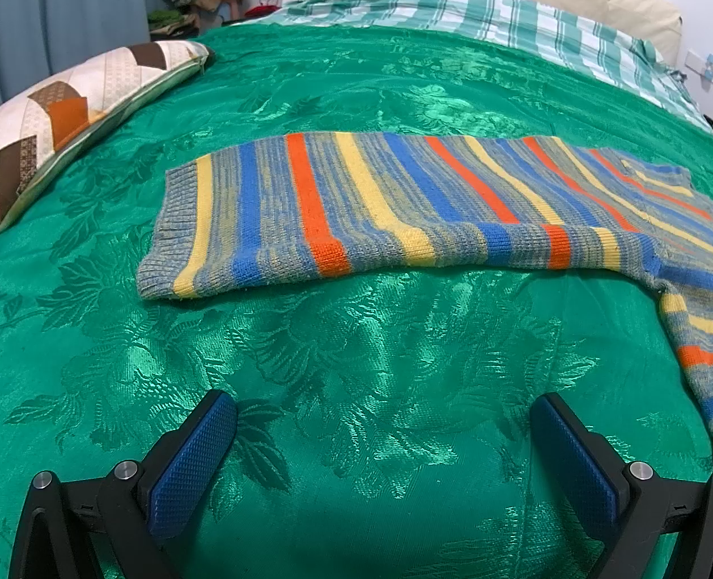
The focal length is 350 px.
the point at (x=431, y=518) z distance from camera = 73 mm
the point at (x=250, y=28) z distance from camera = 735 mm
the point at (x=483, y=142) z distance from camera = 195 mm
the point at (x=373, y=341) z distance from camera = 105 mm
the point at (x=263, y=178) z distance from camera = 158 mm
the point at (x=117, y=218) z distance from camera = 159 mm
